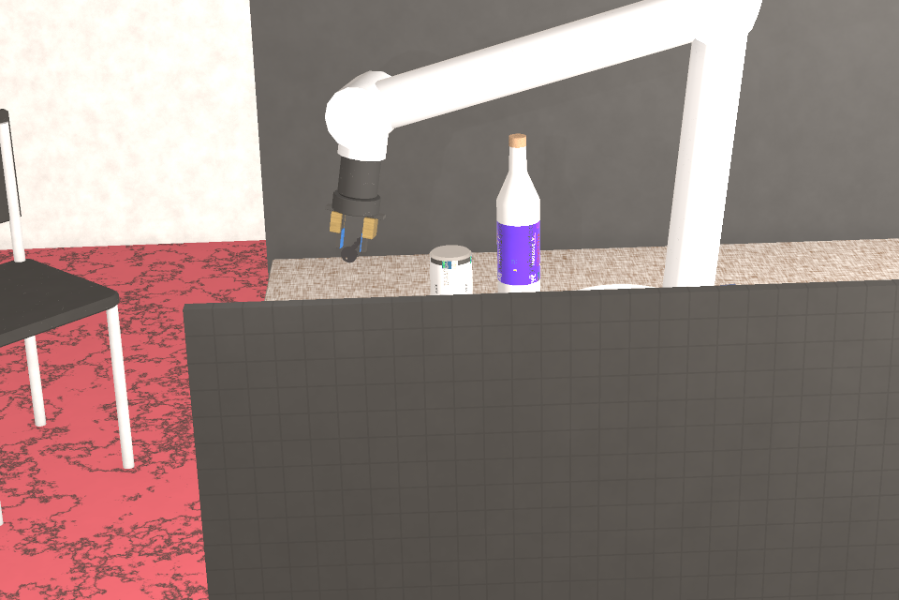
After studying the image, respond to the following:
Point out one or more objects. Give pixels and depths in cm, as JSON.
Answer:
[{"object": "bottle", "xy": [518, 225], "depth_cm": 282.3}]

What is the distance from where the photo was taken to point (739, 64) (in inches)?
89.43

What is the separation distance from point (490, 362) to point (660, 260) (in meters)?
1.140

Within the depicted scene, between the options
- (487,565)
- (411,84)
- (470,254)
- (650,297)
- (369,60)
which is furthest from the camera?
(369,60)

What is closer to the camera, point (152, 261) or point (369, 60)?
point (369, 60)

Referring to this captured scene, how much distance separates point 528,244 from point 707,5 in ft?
2.376

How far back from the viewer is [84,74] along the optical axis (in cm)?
541.0

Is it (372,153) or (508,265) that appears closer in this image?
(372,153)

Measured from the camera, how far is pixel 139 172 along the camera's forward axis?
218.07 inches

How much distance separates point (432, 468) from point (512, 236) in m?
0.847

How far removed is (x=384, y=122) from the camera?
7.942 feet

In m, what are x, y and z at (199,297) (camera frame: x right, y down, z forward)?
(-0.789, -0.007, 5.142)

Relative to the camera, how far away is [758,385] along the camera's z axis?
203.3 centimetres

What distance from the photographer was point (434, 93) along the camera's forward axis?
7.860 feet

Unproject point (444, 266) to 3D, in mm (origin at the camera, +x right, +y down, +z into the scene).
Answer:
(-9, -57, 2802)

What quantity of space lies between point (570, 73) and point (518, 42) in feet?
0.294

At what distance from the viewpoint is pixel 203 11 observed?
535.2cm

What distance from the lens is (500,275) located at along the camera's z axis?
9.438ft
